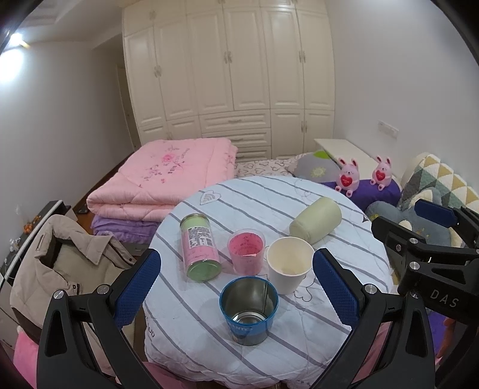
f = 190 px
### between the blue metal tin @ (249, 311) and the folded pink quilt @ (162, 179) which is further from camera
The folded pink quilt

### Would the pink-and-green labelled canister @ (199, 247) make it through a 40 millimetres-wide passage? (yes/no)
No

### Find the distance between the pink-and-green labelled canister @ (199, 247) and the camera.
307 millimetres

### The white paper cup @ (289, 265) is how far from the camera?
307 millimetres

